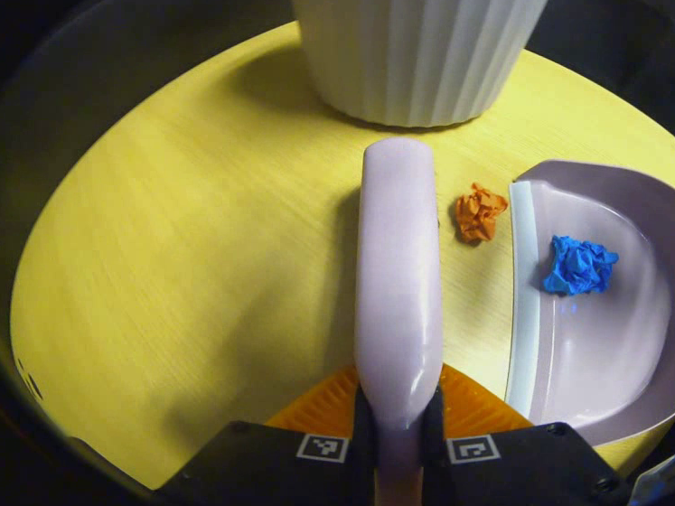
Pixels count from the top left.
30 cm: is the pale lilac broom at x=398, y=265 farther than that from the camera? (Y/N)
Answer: N
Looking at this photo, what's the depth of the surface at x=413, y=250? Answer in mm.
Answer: Roughly 123 mm
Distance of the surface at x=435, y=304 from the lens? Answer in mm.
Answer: Roughly 115 mm
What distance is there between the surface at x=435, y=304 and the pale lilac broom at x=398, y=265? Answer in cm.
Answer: Roughly 2.5 cm
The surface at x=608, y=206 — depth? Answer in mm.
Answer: Roughly 149 mm
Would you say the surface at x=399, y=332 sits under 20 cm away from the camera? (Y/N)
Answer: Y
